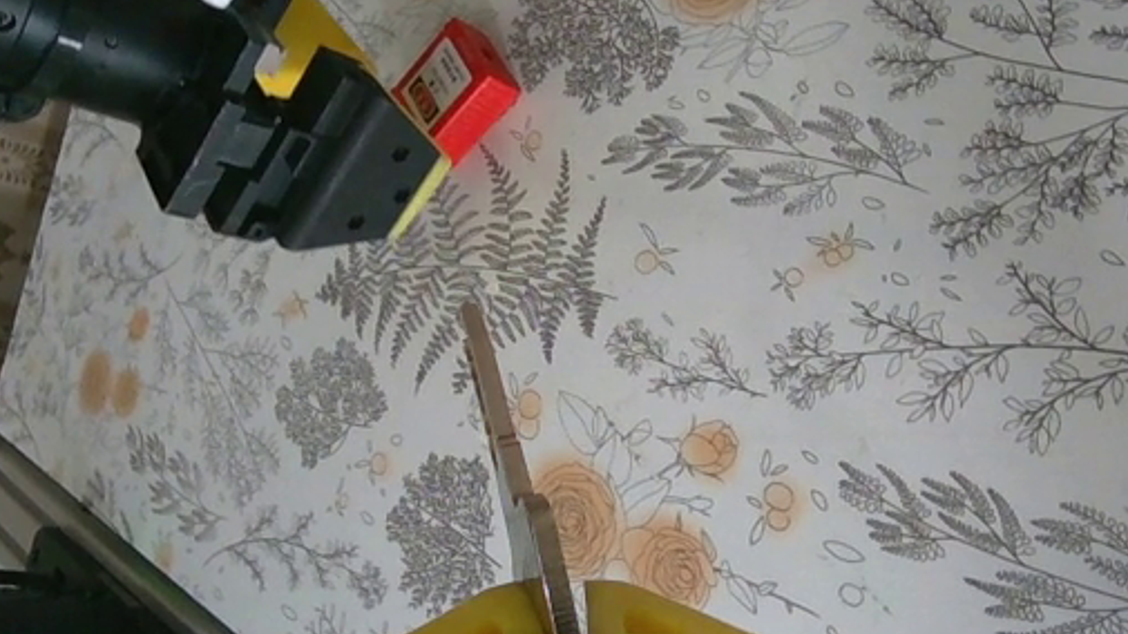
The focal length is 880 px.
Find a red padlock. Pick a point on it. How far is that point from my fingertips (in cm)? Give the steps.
Where the fingertips would meet: pixel (560, 632), depth ≈ 9.3 cm
Red padlock: pixel (461, 88), depth ≈ 33.3 cm
Ahead = object depth − fingertip depth = 33.3 − 9.3 = 24.0 cm
Right of the fingertips ≈ -3.5 cm
Down from the fingertips ≈ -11.7 cm
Total distance = √(ahead² + right² + down²) = √(24.0² + (-3.5)² + (-11.7)²) = 26.9 cm
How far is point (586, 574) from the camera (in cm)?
28.6
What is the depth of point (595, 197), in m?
0.310
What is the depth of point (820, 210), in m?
0.257
